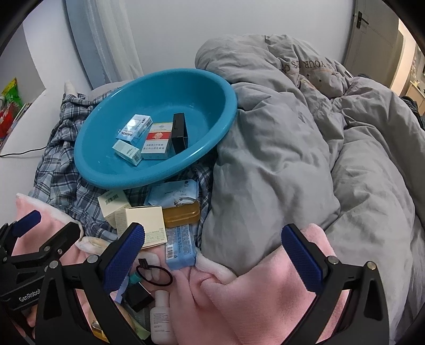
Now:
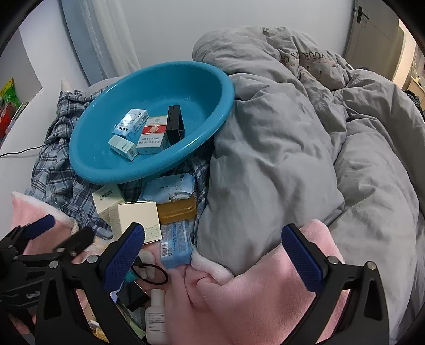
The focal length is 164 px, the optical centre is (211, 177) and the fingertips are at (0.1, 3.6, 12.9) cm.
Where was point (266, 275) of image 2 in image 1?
[268, 275]
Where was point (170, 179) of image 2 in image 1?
[174, 185]
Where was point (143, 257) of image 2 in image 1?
[148, 260]
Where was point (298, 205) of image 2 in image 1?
[297, 210]
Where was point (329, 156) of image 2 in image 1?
[326, 164]
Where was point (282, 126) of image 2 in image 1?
[282, 136]
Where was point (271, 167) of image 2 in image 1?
[271, 175]
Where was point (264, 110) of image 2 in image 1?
[266, 120]
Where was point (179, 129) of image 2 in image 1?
[183, 136]
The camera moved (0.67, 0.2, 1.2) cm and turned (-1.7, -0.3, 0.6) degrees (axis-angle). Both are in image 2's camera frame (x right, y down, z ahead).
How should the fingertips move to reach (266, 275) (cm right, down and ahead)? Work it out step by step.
In image 1: (268, 275)
Lens distortion: too large to triangulate
Depth ≈ 11.0 cm
Right of the camera ≈ 4.5 cm
Down from the camera ≈ 8.0 cm
Offset = (right, down, depth) − fingertips = (4.5, 8.0, 11.0) − (0.1, 3.6, 12.9) = (4.4, 4.4, -1.9) cm
Would the fingertips close on that exact spot? no
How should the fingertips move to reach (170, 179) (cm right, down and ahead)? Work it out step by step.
In image 1: (174, 185)
Lens distortion: small
Without the rotation = (174, 185) rotated by (1.7, 0.3, -0.6) degrees = (175, 181)
Parallax in x = 175 − 170 = 5 px, too small to triangulate
Depth ≈ 25.4 cm
Right of the camera ≈ -6.6 cm
Down from the camera ≈ 0.4 cm
Offset = (right, down, depth) − fingertips = (-6.6, 0.4, 25.4) − (0.1, 3.6, 12.9) = (-6.7, -3.2, 12.5) cm
Would the fingertips close on that exact spot? no
